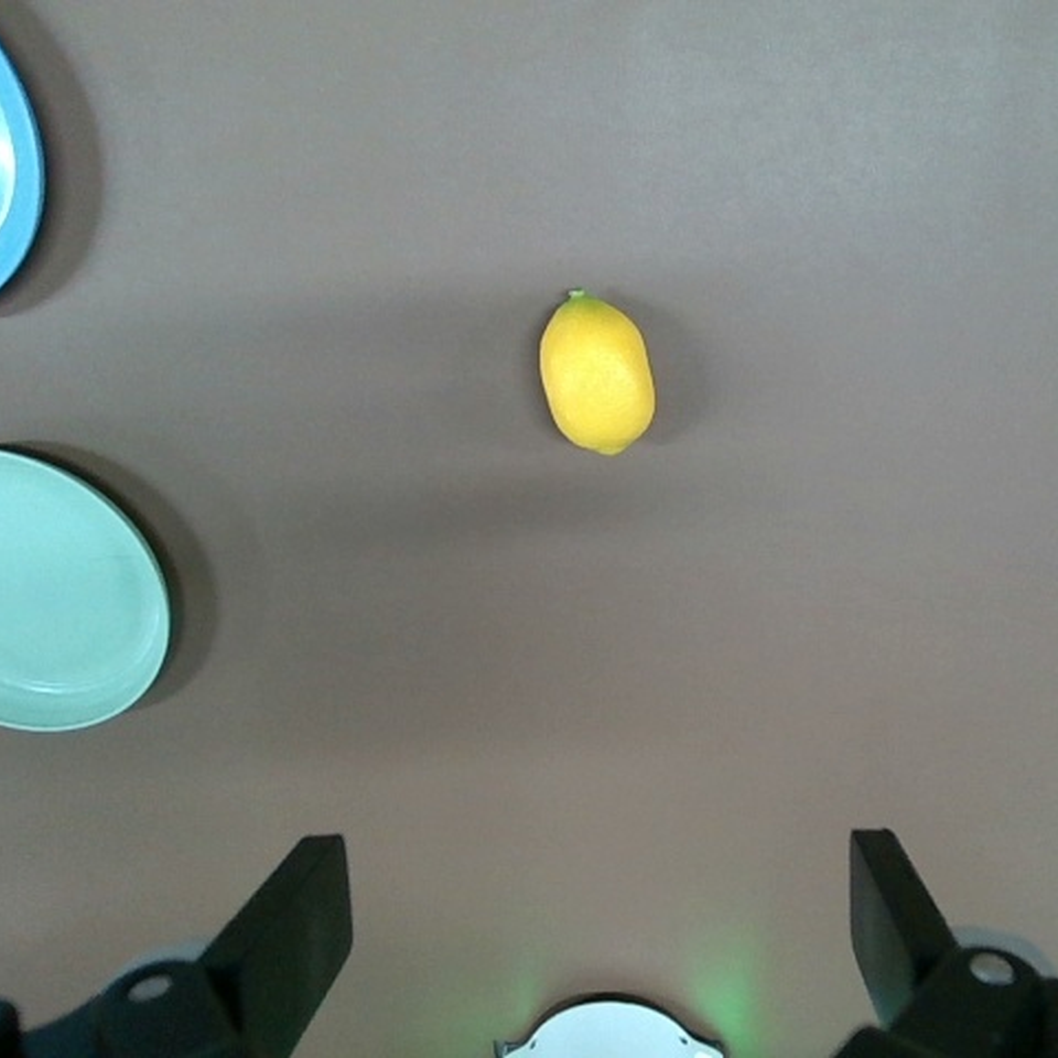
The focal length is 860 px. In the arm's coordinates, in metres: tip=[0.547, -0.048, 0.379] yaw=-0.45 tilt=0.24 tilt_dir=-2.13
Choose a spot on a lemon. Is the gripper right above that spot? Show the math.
Lemon: pixel (596, 373)
Where the gripper would land: (646, 432)
Gap right in the image ≈ -0.025 m
Gap up in the image ≈ 0.037 m
Image right, in the arm's axes = (cos(yaw), sin(yaw)) = (cos(-0.45), sin(-0.45)) = (0.900, -0.435)
Image up, in the arm's axes = (-sin(yaw), cos(yaw)) = (0.435, 0.900)
Move = gap right · image right + gap up · image up = -0.025 · (0.900, -0.435) + 0.037 · (0.435, 0.900) = (-0.006, 0.044) m
New position = tip + move = (0.547, -0.048) + (-0.006, 0.044) = (0.541, -0.004) m
Distance to move = √((-0.006)² + 0.044²) = 0.044 m
Lined up (within 0.02 m)? 0.044 ≥ 0.02, so no
